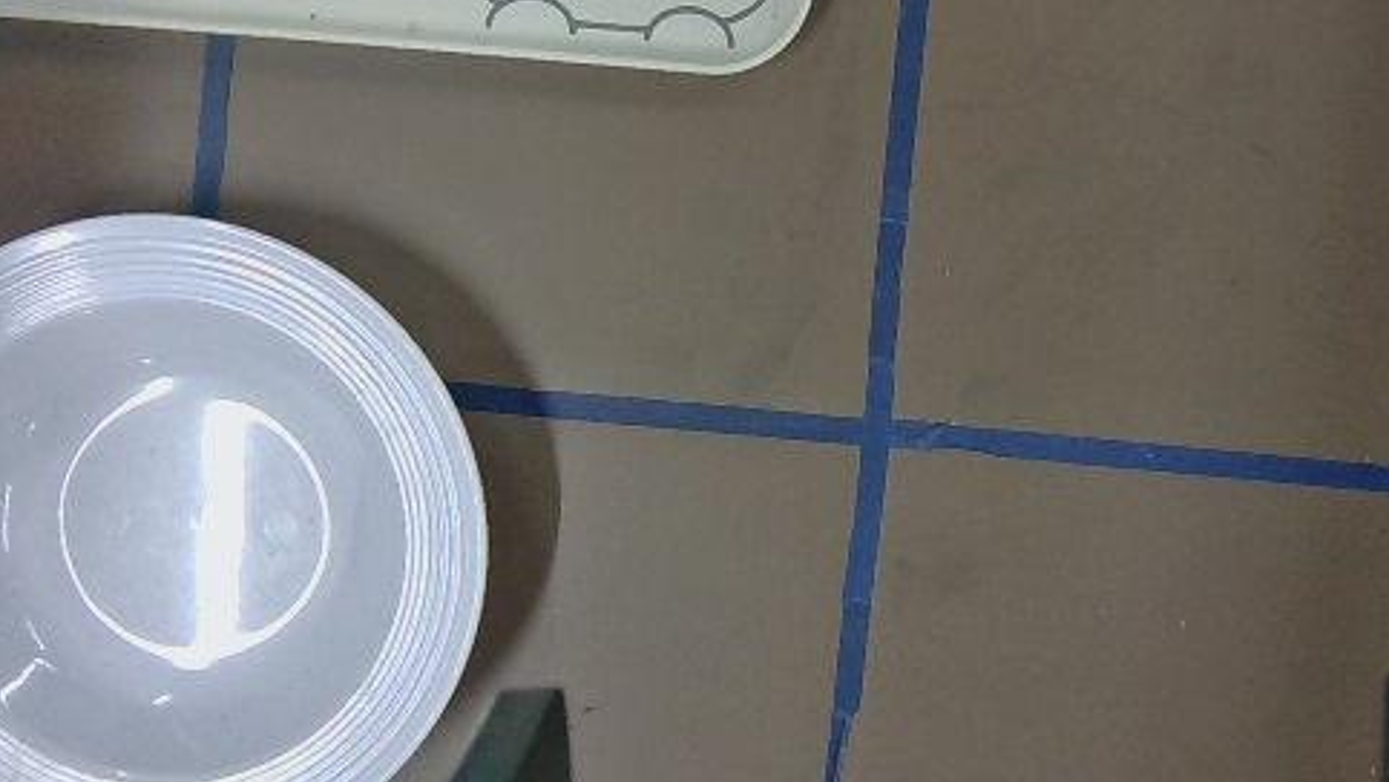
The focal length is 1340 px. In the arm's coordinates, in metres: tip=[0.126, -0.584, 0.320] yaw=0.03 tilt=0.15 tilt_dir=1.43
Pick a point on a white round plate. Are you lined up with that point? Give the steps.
White round plate: at (214, 516)
Spot straight below the gripper: (884, 420)
Offset right in the image ≈ -0.241 m
Offset up in the image ≈ -0.028 m
Image right, in the arm's axes = (cos(yaw), sin(yaw)) = (cos(0.03), sin(0.03)) = (1.000, 0.030)
Image up, in the arm's axes = (-sin(yaw), cos(yaw)) = (-0.030, 1.000)
Move = offset right · image right + offset up · image up = -0.241 · (1.000, 0.030) + (-0.028) · (-0.030, 1.000) = (-0.240, -0.035) m
Target = tip + move = (0.126, -0.584) + (-0.240, -0.035) = (-0.114, -0.619) m
Distance to move = √((-0.240)² + (-0.035)²) = 0.243 m
Lined up (within 0.02 m)? 0.243 ≥ 0.02, so no
